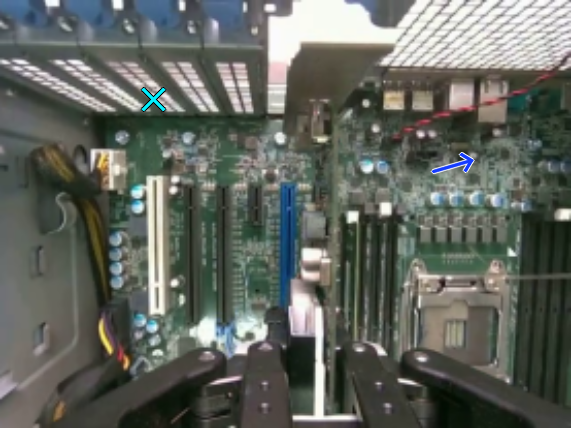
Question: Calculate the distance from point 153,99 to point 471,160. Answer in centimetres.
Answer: 19.7

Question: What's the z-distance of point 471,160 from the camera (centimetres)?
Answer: 22.8

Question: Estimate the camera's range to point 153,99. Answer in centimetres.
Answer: 18.1

